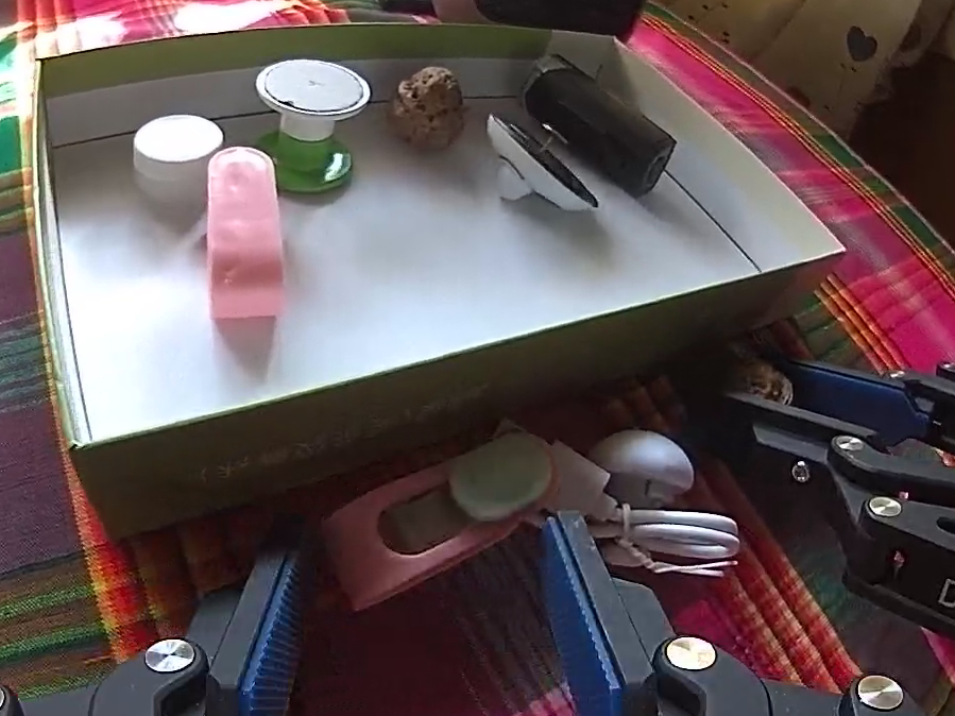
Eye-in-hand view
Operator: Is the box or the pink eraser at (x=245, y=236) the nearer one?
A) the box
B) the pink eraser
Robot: B
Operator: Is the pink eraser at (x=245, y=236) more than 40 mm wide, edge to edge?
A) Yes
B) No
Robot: B
